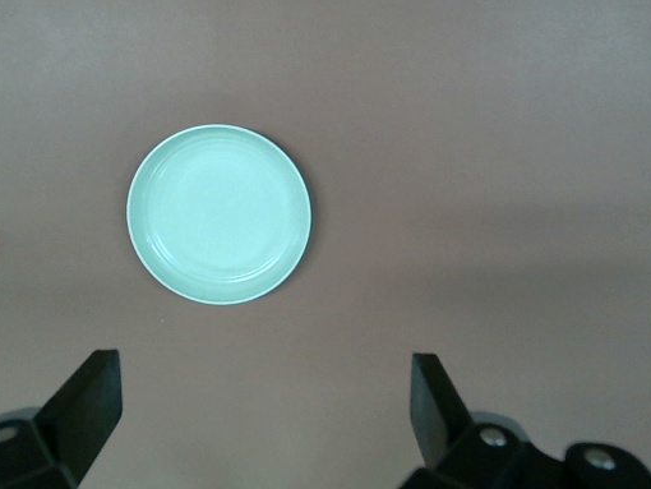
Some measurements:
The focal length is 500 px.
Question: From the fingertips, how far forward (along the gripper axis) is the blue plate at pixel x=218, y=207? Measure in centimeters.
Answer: Approximately 39.0 cm.

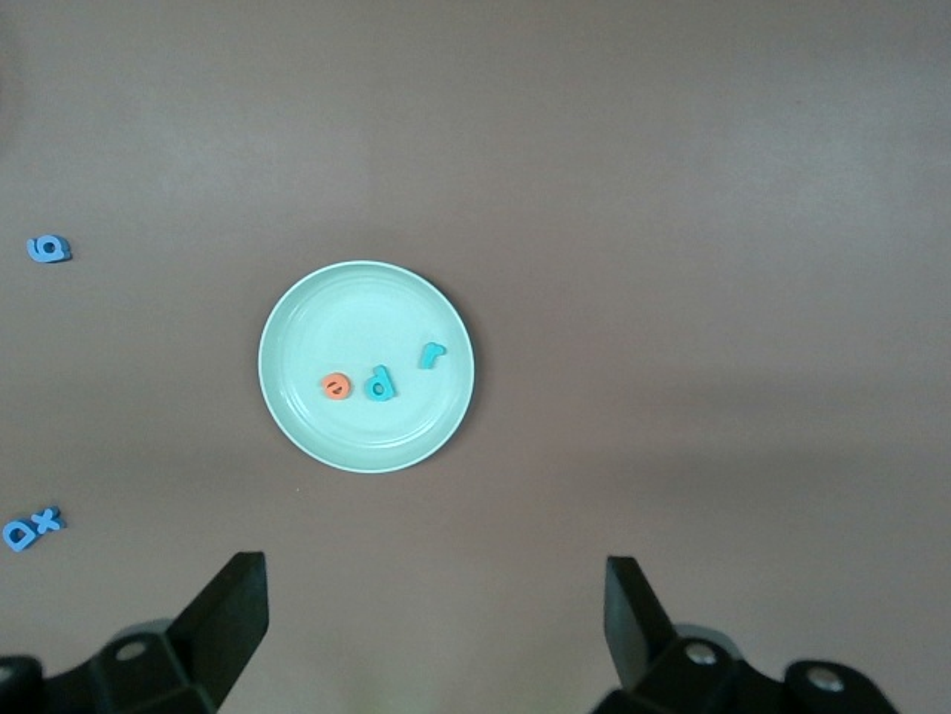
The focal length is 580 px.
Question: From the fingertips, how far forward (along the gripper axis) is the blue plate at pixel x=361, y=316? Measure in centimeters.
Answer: Approximately 38.4 cm.

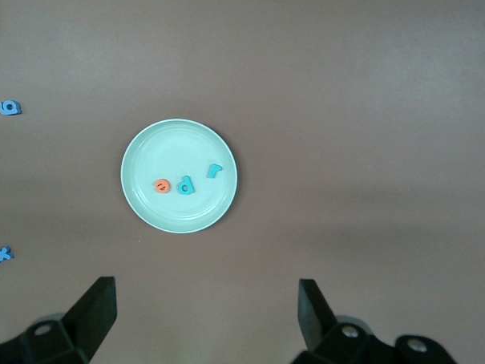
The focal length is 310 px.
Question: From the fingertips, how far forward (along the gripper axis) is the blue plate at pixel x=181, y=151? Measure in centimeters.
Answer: Approximately 38.4 cm.

